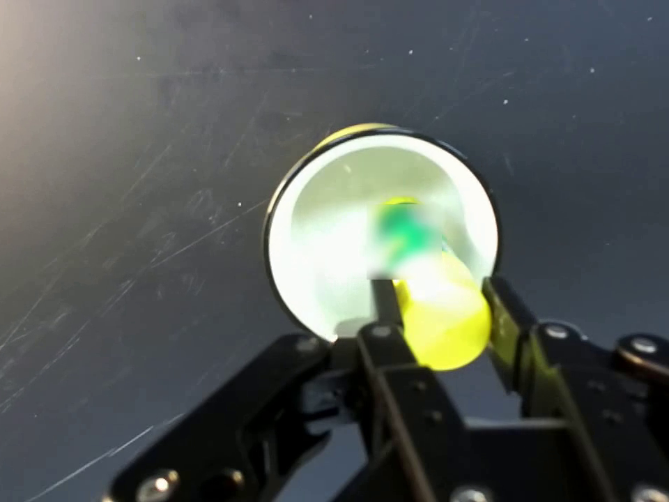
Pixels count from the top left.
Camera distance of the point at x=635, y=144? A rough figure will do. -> Depth: 27 centimetres.
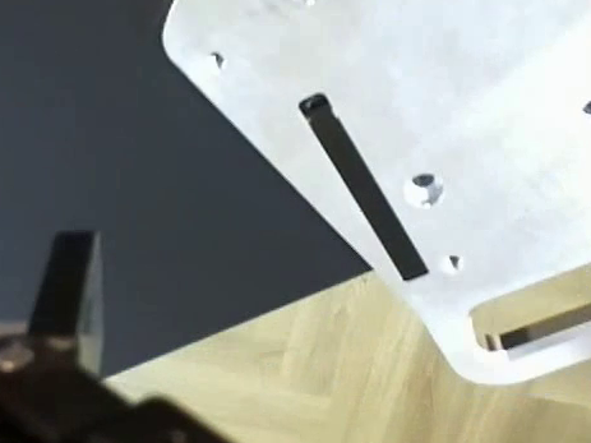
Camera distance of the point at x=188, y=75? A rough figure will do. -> Depth: 36 centimetres.
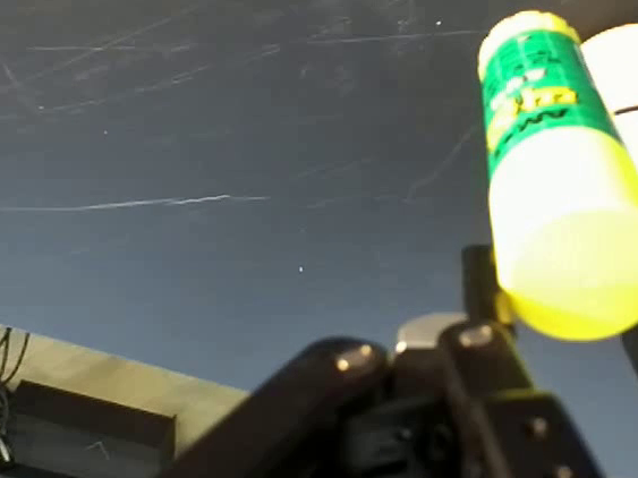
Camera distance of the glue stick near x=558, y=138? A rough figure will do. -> Depth: 15 centimetres.
